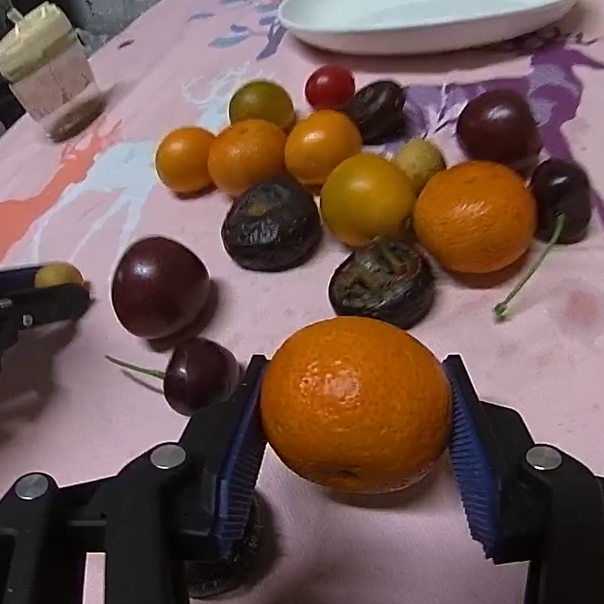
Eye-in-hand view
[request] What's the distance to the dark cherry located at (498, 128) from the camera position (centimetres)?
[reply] Approximately 19.0 centimeters.
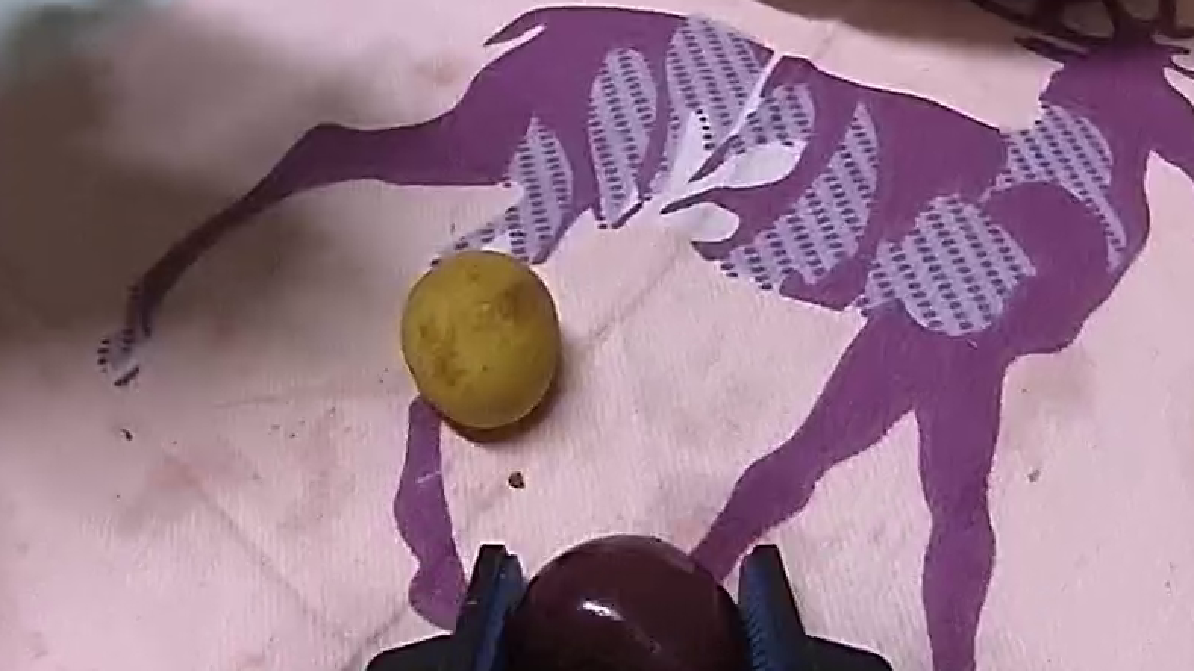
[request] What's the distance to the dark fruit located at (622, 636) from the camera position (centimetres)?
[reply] Approximately 10.4 centimeters.
